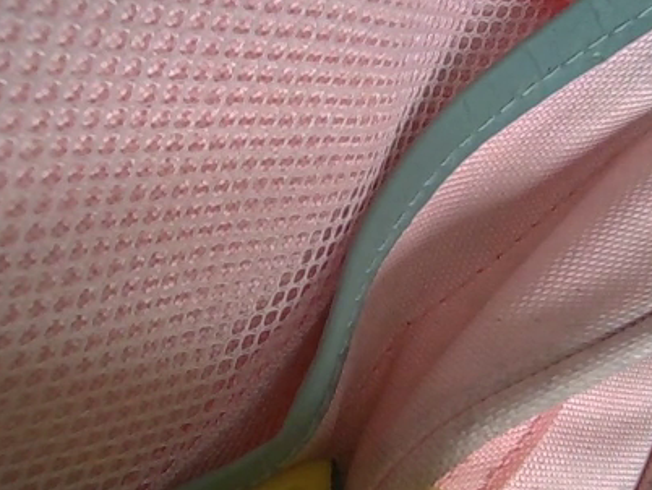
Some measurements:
Am I right that the point at (489, 469) is closer to the camera than the point at (287, 104), or not? Answer: no
What's the depth of the point at (558, 224) in this frame? Give it in millimetres. Reply in plain English. Answer: Estimated at 89 millimetres.
Estimate the distance between the camera and the point at (393, 284). Give it in millimetres. Reply in plain English. Answer: The point at (393, 284) sits about 94 millimetres away.
So how far away from us is the point at (403, 435) in this picture? Give it in millimetres. Reply in plain English. Answer: Approximately 79 millimetres.
Camera-to-point at (518, 239) range? Give it in millimetres. Reply in plain English. Answer: The point at (518, 239) sits about 95 millimetres away.
